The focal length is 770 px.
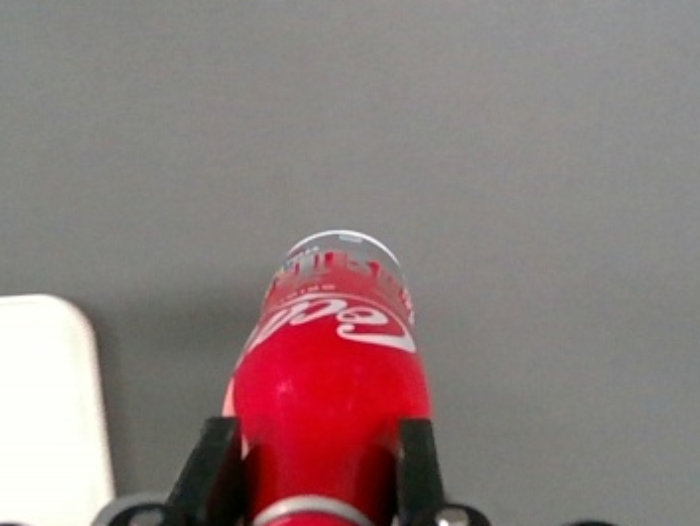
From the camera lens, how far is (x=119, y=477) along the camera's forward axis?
0.53 metres

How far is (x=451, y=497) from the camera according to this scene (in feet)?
1.79

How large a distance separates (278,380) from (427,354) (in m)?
0.37

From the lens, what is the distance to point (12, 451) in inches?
20.71

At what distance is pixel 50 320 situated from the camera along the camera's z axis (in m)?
0.51

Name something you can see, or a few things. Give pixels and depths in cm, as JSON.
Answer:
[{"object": "coke bottle", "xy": [328, 376], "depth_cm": 15.7}]

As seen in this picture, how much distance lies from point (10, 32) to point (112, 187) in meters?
0.11

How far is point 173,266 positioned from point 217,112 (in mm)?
105

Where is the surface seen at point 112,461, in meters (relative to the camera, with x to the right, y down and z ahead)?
(-0.162, 0.134, 0.532)

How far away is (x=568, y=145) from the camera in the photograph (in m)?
0.49

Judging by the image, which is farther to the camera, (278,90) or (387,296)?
(278,90)

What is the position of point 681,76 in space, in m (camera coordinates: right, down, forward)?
(0.213, -0.120, 0.480)

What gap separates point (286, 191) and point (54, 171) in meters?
0.15

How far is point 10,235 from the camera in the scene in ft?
1.62

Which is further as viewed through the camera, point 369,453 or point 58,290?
point 58,290

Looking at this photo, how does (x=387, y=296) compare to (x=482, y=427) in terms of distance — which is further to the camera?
(x=482, y=427)

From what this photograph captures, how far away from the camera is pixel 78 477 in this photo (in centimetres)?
53.1

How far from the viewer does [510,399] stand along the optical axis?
529 millimetres
